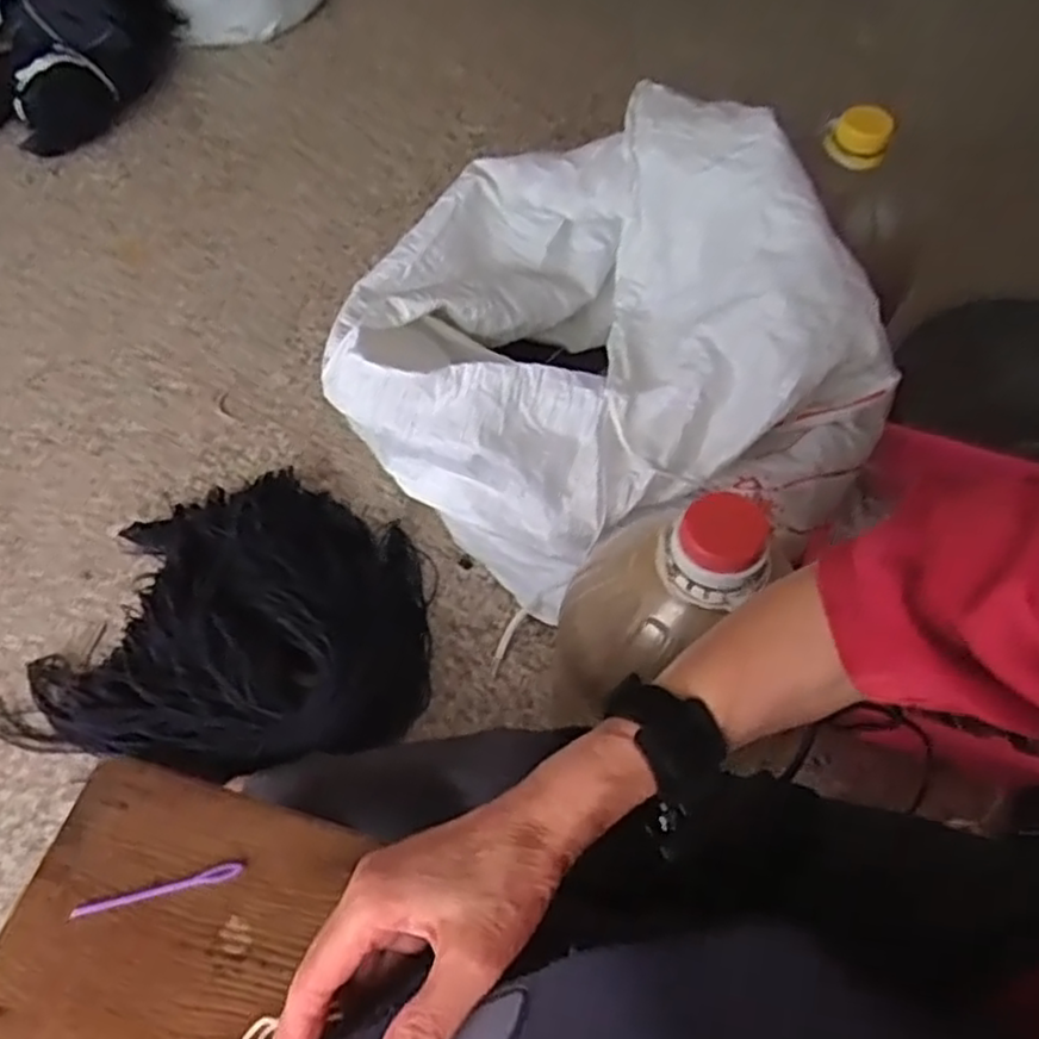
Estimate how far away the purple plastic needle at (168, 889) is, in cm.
43.4
